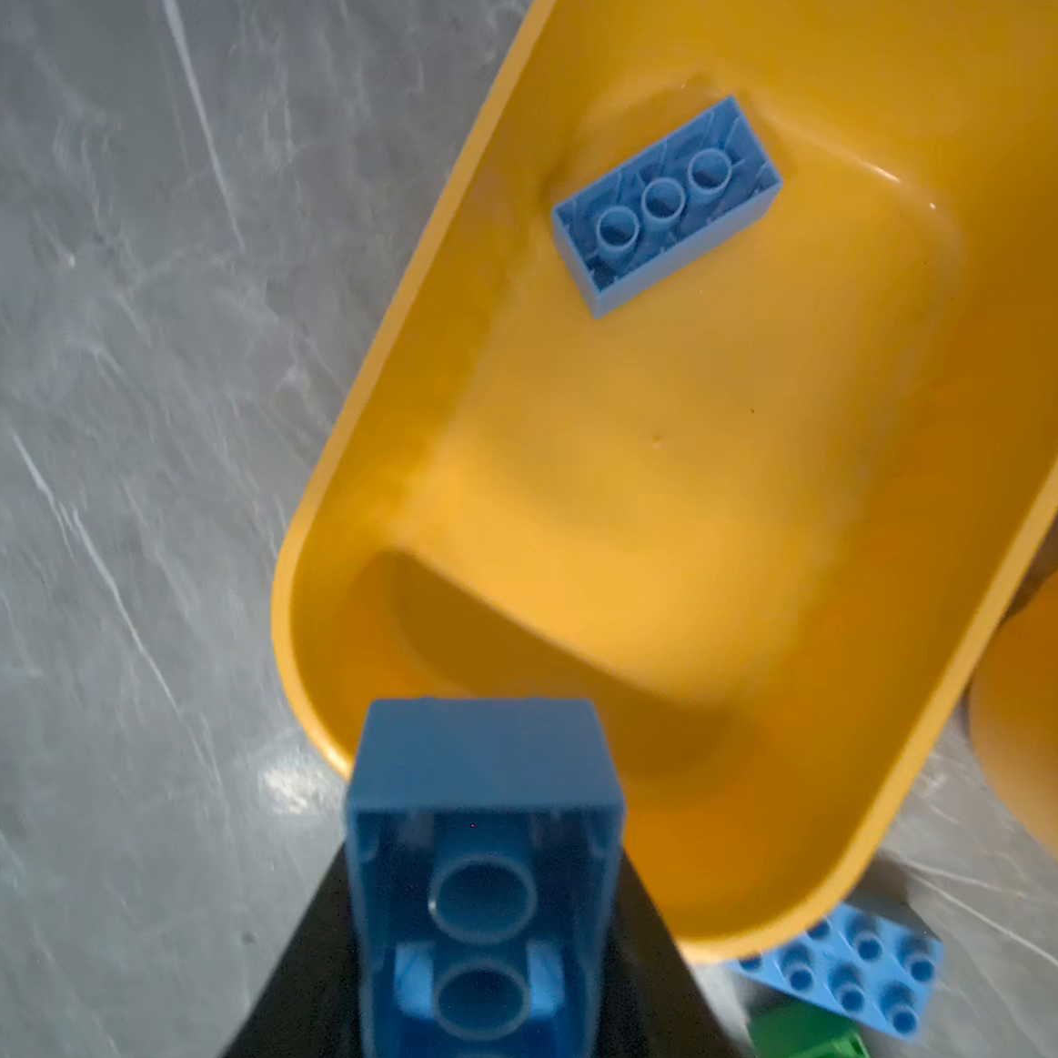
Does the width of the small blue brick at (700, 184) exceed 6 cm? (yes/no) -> No.
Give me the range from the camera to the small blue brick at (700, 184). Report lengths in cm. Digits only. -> 18.8
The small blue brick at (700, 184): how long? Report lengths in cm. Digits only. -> 6.7
